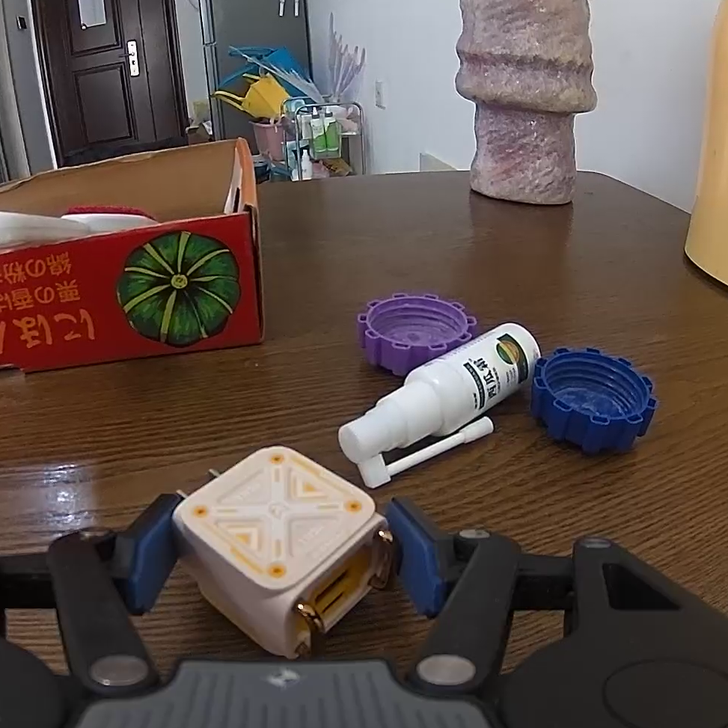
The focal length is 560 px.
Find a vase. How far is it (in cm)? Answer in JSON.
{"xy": [527, 75], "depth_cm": 39.4}
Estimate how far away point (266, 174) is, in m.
2.557
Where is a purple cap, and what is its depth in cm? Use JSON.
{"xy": [415, 330], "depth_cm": 25.0}
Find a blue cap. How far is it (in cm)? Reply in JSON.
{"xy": [591, 393], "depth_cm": 21.2}
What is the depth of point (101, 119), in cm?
408.2
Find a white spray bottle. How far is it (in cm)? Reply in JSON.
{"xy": [449, 390], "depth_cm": 19.7}
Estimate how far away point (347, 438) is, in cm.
19.1
